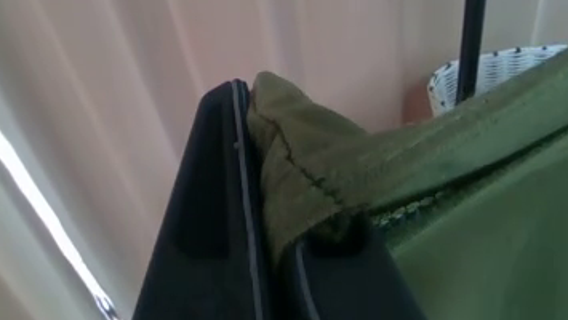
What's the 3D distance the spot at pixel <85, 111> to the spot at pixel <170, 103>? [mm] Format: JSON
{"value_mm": 118}
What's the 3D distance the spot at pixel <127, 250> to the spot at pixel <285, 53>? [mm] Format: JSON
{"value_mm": 423}
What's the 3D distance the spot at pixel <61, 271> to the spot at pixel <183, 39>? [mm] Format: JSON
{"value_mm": 425}
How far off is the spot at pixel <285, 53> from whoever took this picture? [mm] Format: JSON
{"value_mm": 765}
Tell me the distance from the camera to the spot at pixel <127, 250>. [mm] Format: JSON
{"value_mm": 878}
